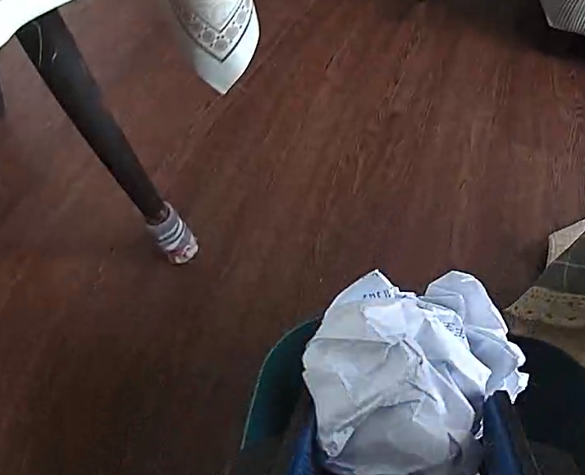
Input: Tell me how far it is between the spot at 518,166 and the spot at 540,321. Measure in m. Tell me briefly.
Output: Roughly 0.367 m.
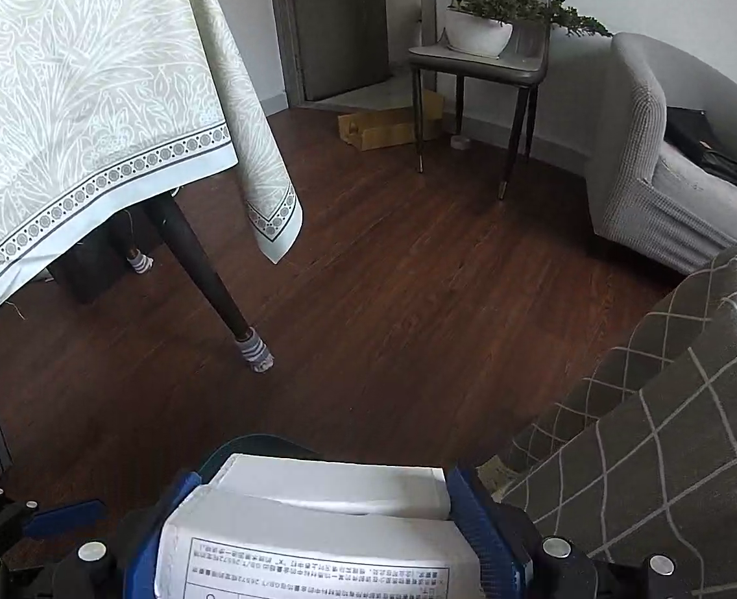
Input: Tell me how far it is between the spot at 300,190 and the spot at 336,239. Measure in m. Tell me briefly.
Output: Roughly 0.325 m.
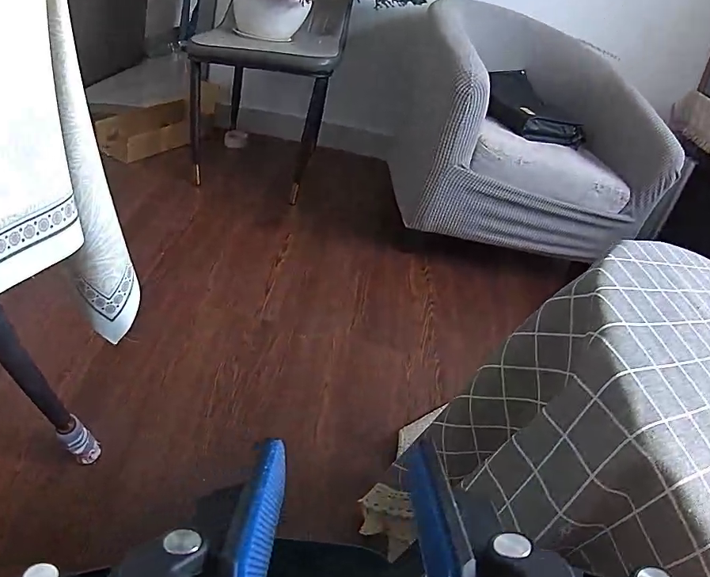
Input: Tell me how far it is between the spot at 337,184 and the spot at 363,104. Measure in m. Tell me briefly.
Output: Roughly 0.349 m.
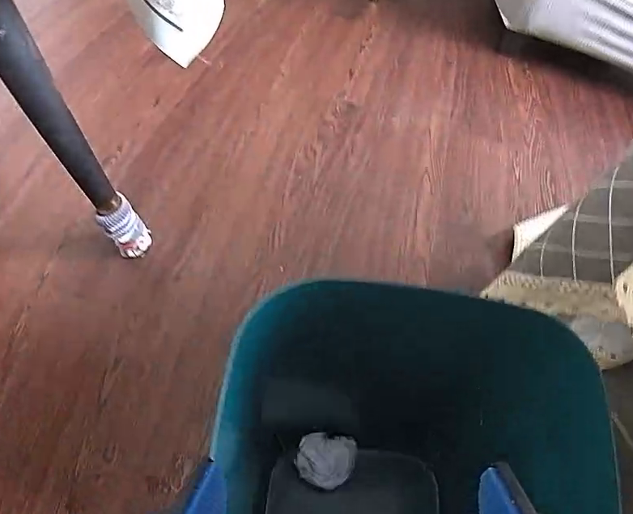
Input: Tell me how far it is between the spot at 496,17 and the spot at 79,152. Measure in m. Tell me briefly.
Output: Roughly 1.167 m.
